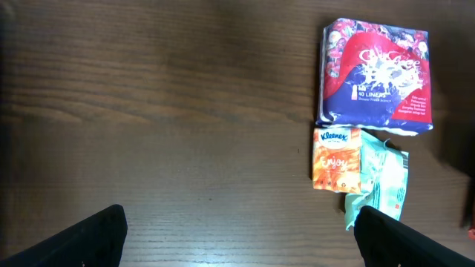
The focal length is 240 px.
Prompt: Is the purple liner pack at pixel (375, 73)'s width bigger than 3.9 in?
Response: Yes

